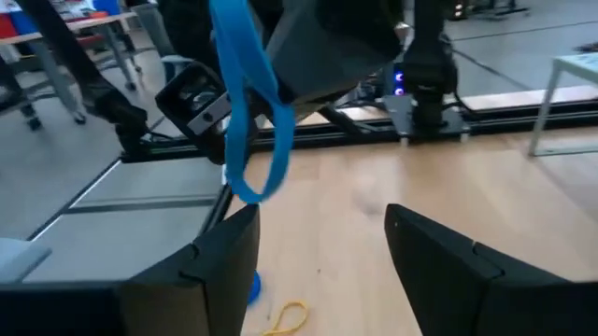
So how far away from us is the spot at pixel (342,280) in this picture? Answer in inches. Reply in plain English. The camera is separated from the spot at pixel (342,280) by 13.2 inches.
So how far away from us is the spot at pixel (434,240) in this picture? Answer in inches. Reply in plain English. The camera is separated from the spot at pixel (434,240) by 3.0 inches.
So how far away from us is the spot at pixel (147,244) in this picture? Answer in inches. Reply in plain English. The camera is separated from the spot at pixel (147,244) by 64.8 inches.
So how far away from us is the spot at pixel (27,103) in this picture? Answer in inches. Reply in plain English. The camera is separated from the spot at pixel (27,103) by 120.6 inches.
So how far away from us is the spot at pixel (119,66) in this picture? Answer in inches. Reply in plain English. The camera is separated from the spot at pixel (119,66) by 160.8 inches.
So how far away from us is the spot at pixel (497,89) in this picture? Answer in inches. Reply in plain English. The camera is separated from the spot at pixel (497,89) by 110.3 inches.
